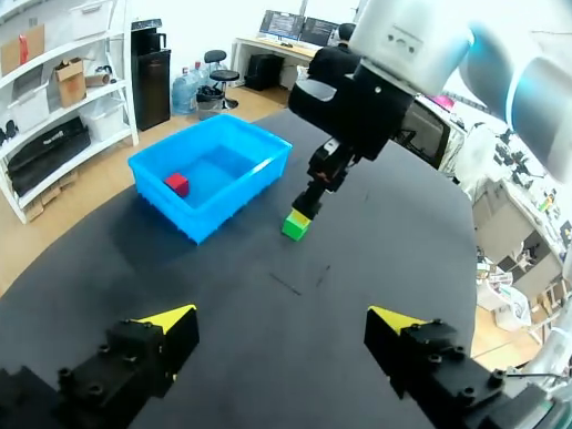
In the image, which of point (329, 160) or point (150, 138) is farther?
point (150, 138)

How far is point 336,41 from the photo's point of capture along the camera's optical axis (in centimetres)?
214.9

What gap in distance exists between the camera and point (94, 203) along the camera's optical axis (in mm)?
1091

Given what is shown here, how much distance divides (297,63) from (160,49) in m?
1.808

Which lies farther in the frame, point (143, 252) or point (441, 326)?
point (143, 252)

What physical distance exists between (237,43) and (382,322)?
2.971 meters

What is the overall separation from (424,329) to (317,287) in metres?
0.242

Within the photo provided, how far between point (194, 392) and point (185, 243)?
0.650 ft

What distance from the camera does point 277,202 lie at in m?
0.396

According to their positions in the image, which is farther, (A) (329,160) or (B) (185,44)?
(B) (185,44)

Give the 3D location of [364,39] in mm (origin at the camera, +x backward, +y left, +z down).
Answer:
(-137, -61, -138)

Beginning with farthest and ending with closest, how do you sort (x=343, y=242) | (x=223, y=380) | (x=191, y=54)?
(x=191, y=54) > (x=343, y=242) > (x=223, y=380)

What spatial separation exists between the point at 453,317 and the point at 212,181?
19.85 inches

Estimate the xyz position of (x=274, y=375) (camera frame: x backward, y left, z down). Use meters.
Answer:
(-0.213, 0.012, 0.176)

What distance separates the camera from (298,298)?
28.7cm

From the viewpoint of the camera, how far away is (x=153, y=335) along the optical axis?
0.065 metres

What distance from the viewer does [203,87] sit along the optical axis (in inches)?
71.66

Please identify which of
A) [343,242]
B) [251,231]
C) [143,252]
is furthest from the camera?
[343,242]

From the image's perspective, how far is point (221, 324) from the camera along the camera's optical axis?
9.47 inches

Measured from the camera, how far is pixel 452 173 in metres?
1.187

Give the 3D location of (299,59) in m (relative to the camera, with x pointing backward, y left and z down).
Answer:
(-2.519, -0.187, -1.998)

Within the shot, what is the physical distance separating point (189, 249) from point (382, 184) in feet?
1.456

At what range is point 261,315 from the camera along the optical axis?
260 millimetres
